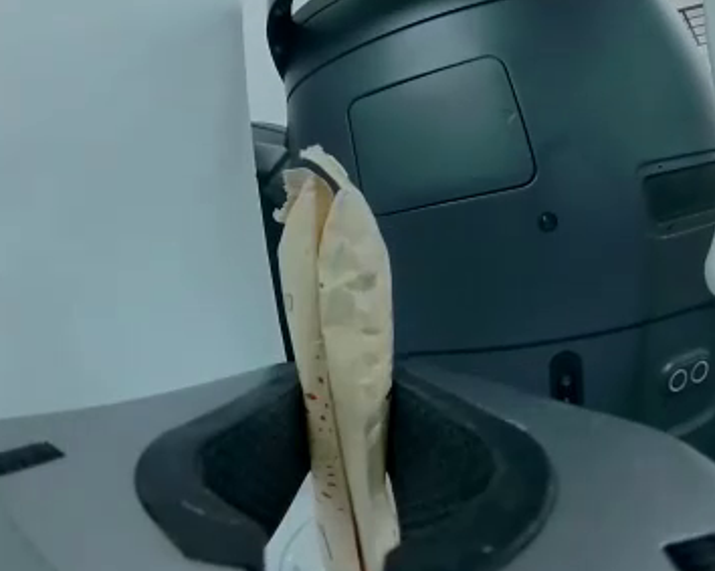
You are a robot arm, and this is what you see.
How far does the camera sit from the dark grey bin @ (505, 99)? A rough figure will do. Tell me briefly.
Depth: 21 cm.
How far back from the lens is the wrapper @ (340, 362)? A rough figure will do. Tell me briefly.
9 cm from the camera.
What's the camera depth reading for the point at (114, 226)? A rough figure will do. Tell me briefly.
I'd estimate 17 cm.
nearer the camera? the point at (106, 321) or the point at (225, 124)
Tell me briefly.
The point at (106, 321) is closer.
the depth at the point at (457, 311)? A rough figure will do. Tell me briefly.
Roughly 26 cm from the viewpoint.
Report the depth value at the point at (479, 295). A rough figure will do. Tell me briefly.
The depth is 25 cm.
